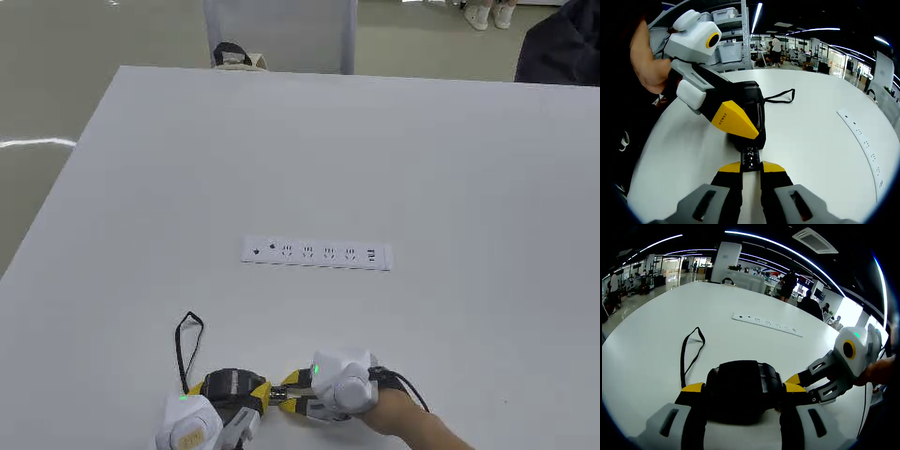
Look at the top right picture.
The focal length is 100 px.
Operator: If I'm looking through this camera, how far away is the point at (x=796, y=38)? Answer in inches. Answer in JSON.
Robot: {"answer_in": 164.5}
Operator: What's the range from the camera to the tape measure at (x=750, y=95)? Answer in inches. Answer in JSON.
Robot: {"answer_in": 4.5}
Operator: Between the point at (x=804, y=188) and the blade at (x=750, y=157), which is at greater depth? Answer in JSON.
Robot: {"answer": "blade at (x=750, y=157)"}
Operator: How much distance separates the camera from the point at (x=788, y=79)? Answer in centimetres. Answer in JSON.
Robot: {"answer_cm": 39.1}
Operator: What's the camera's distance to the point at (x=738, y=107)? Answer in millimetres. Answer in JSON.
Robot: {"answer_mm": 100}
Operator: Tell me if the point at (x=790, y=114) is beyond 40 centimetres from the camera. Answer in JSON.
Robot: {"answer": false}
